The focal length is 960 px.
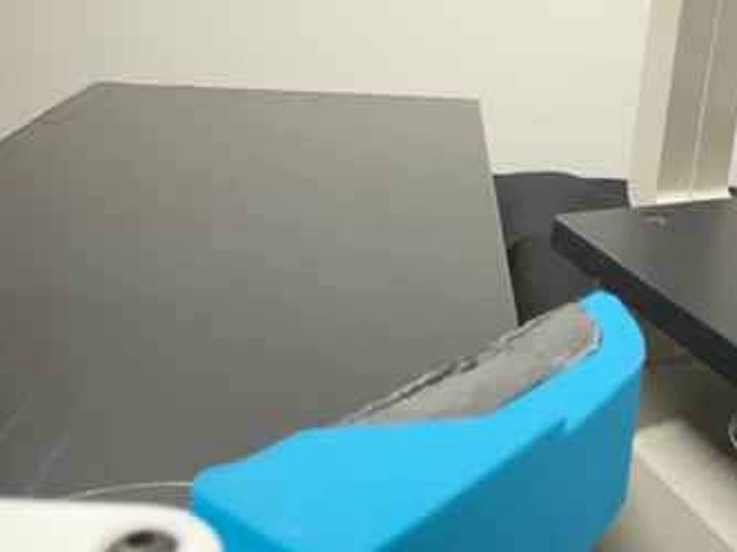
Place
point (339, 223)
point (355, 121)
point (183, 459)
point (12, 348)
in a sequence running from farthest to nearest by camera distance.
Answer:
1. point (355, 121)
2. point (339, 223)
3. point (12, 348)
4. point (183, 459)

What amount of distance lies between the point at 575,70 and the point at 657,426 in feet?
2.189

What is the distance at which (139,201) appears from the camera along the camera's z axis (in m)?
0.436

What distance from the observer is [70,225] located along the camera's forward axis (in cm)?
41.0

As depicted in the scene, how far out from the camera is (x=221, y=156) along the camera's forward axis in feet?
1.644

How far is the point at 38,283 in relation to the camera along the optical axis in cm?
35.8

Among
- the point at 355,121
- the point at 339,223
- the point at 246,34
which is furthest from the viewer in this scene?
the point at 246,34

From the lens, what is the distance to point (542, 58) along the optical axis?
3.212 feet

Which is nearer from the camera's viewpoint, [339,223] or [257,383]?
[257,383]

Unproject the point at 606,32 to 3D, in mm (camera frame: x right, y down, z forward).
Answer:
(244, -251, 963)

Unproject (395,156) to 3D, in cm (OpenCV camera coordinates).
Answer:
(1.4, -6.3, 50.8)

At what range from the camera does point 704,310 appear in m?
0.284

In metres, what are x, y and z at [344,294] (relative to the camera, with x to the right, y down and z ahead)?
(-0.008, 0.007, 0.350)

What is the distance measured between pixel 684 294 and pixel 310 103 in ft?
1.190

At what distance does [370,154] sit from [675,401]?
211 millimetres

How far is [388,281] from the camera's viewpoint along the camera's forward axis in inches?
14.16

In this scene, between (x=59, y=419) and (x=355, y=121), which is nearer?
(x=59, y=419)

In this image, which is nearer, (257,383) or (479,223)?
(257,383)

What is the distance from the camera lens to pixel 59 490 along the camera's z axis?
9.85 inches

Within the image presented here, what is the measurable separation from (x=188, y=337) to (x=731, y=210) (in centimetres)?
20.8

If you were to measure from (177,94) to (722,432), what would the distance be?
405mm

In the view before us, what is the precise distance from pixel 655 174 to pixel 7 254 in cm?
25.8

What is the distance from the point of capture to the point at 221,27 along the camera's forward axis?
0.992m
